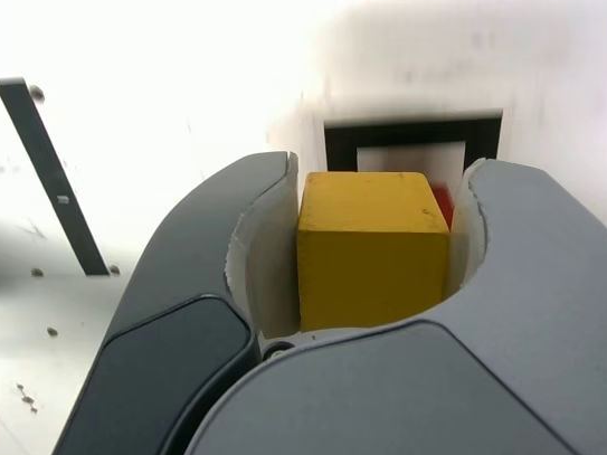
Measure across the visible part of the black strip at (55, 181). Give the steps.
Actual span ≈ 14.7 cm
Edge pixels: (8, 80), (99, 274)
Span in the image = √((99 − 8)² + (274 − 80)²) = 214 px
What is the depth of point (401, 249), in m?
0.112
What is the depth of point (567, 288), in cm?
6.5
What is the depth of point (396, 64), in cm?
22.9
